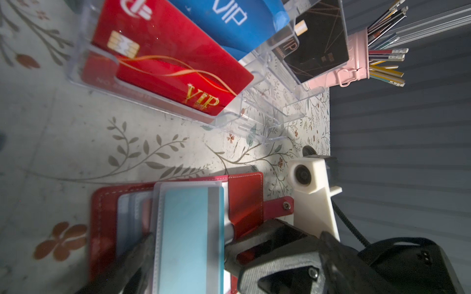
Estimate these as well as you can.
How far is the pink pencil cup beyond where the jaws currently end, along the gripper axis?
~305 millimeters

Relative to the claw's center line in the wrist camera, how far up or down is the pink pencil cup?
66 millimeters up

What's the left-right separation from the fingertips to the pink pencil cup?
249 millimeters to the right

